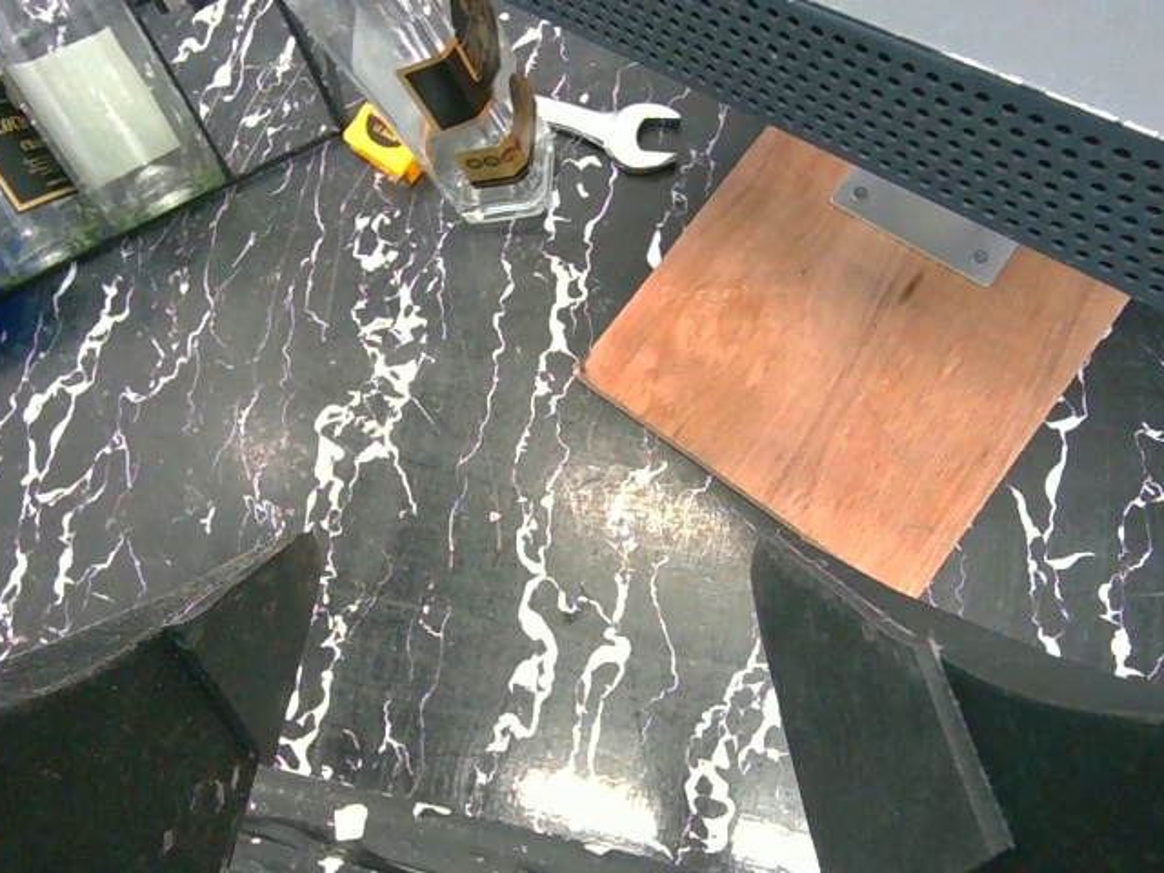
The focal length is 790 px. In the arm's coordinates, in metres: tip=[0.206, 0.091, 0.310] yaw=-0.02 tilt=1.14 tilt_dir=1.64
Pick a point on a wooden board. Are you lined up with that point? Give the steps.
Wooden board: pixel (850, 377)
Where the gripper would land if lowered straight down: (635, 615)
Error right in the picture ≈ 0.124 m
Error up in the picture ≈ 0.124 m
Picture right, in the arm's axes = (cos(yaw), sin(yaw)) = (cos(-0.02), sin(-0.02)) = (1.000, -0.020)
Picture up, in the arm's axes = (-sin(yaw), cos(yaw)) = (0.020, 1.000)
Move = error right · picture right + error up · picture up = 0.124 · (1.000, -0.020) + 0.124 · (0.020, 1.000) = (0.126, 0.122) m
New position = tip + move = (0.206, 0.091) + (0.126, 0.122) = (0.332, 0.213) m
Length of the move = √(0.126² + 0.122²) = 0.175 m
Lined up (within 0.02 m)? 0.175 ≥ 0.02, so no
